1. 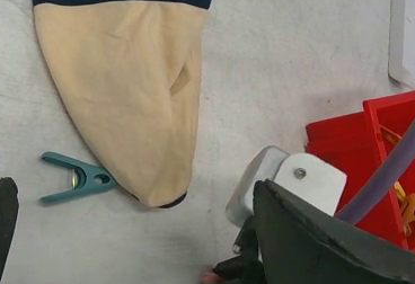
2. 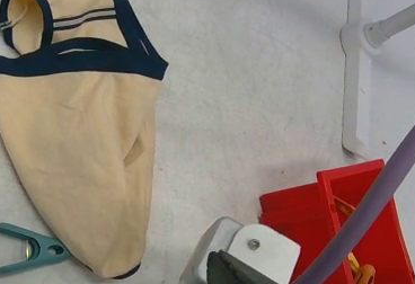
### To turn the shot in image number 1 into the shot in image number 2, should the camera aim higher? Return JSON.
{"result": "yes"}

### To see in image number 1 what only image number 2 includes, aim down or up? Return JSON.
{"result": "up"}

